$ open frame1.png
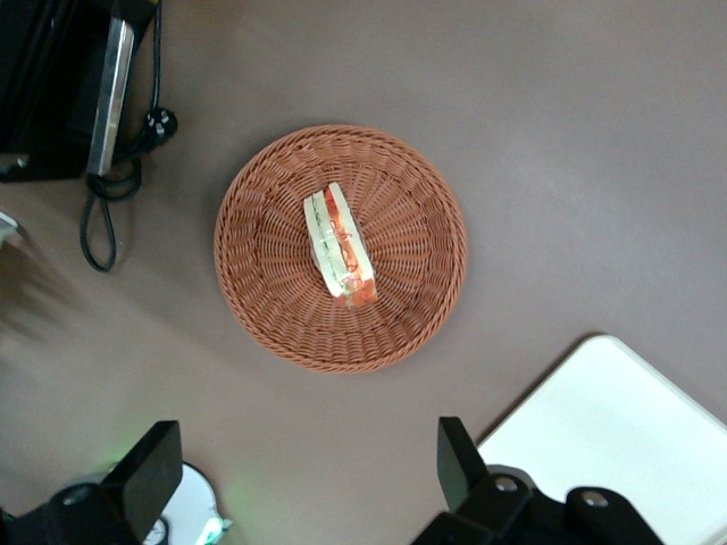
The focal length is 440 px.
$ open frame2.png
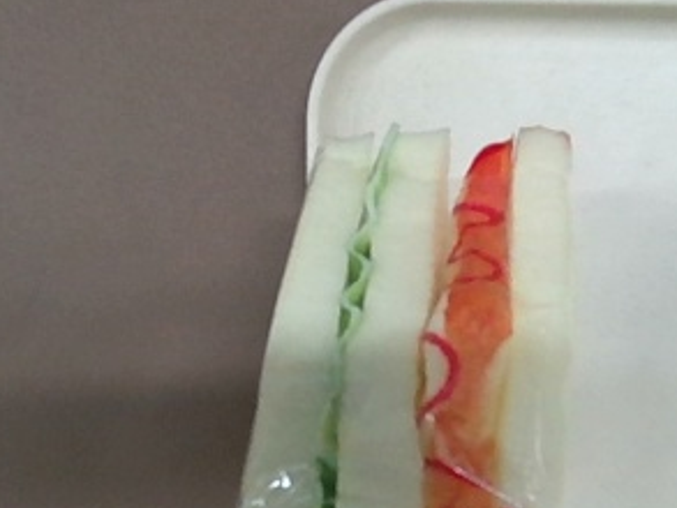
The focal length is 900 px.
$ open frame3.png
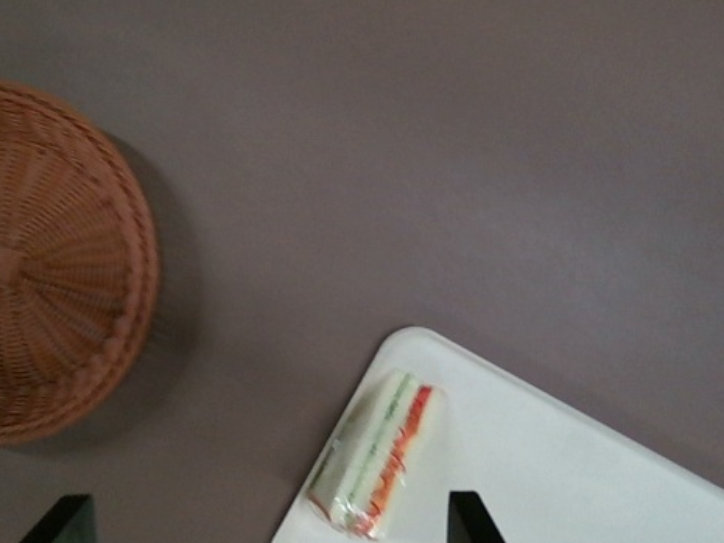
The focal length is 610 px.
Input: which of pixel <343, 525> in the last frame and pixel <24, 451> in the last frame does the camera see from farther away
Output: pixel <24, 451> in the last frame
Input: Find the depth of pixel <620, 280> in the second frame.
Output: 242 mm
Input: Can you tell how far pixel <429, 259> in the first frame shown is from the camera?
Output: 548 mm
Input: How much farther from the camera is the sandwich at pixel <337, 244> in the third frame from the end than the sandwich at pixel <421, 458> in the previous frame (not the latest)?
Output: 357 mm
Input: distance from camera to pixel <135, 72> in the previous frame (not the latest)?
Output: 273 mm
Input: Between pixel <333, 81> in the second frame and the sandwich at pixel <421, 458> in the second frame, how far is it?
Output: 159 mm
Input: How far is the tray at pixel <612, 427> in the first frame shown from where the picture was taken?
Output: 607 mm
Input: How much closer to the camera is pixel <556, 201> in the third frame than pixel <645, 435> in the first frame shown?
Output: 86 mm
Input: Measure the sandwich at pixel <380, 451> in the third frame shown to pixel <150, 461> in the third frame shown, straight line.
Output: 218 mm
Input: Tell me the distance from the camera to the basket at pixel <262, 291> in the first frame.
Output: 563 mm
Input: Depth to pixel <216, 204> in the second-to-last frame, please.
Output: 269 mm
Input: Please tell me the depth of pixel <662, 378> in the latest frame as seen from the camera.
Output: 523 mm
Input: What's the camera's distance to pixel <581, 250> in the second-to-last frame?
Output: 244 mm
